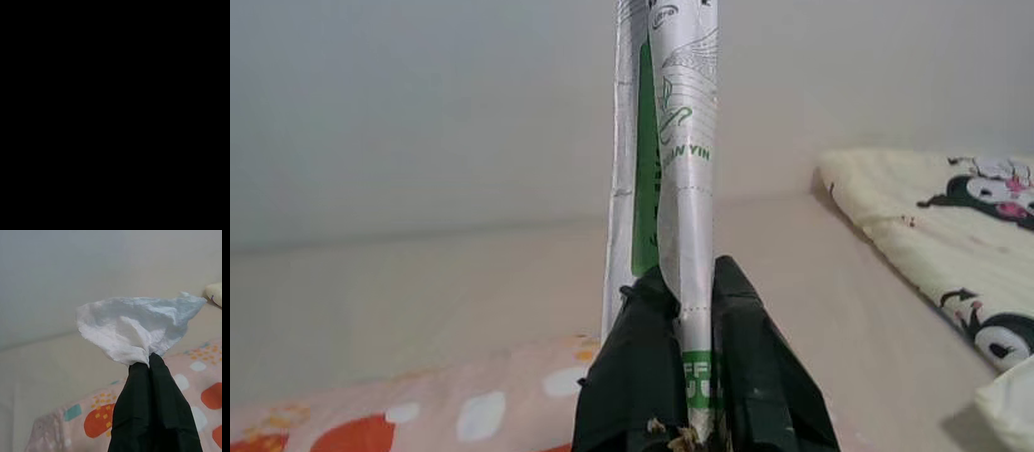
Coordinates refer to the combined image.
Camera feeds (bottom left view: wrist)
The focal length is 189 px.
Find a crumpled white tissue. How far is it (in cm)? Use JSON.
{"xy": [135, 325], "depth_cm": 11.5}
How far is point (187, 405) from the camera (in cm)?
6.9
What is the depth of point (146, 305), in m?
0.11
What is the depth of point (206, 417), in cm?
34.1
